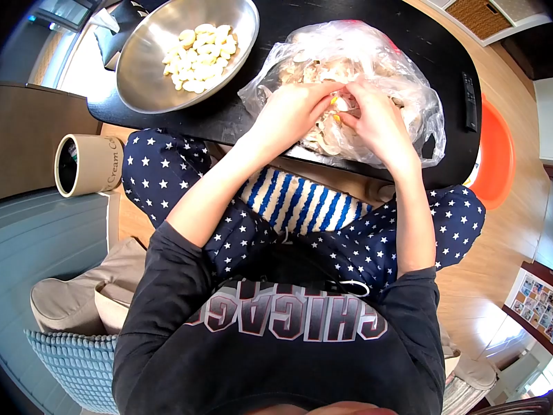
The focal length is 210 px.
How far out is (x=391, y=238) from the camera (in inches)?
13.62

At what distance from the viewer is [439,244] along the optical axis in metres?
0.29

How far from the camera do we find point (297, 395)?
0.14 m

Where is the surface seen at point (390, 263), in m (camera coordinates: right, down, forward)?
(0.217, 0.106, 0.356)

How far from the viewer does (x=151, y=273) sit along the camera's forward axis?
0.23 meters

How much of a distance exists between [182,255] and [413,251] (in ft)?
1.08

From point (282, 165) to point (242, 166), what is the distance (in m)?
0.52

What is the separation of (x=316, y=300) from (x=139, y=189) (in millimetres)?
305

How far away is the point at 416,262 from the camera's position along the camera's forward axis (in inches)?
10.20

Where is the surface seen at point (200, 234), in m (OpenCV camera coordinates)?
(-0.106, 0.037, 0.281)

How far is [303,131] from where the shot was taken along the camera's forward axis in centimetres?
24.3

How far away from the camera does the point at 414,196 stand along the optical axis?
0.712 feet

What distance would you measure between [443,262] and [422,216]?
16.3 cm

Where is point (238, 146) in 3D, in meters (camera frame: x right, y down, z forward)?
(-0.047, -0.075, 0.252)

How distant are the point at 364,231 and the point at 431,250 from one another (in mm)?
193

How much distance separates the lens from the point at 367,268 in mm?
377

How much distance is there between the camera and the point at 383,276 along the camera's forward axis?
1.167ft

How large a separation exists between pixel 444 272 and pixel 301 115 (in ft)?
3.46
